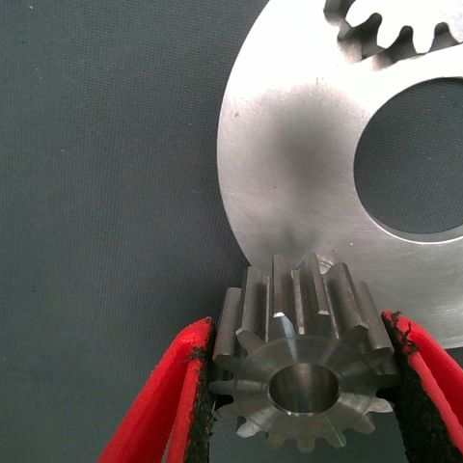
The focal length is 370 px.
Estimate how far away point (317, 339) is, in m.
0.075
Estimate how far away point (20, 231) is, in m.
0.145
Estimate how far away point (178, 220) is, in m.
0.136
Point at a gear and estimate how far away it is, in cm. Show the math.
Pixel: (303, 356)
Edge pixels: (216, 339), (393, 364)
Size in pixels = √((393 - 216)² + (364 - 339)²) = 179 px
Real size ≈ 3.9 cm
Depth = focal length × real size / size in pixels = 370 × 3.9 / 179 = 8.1 cm
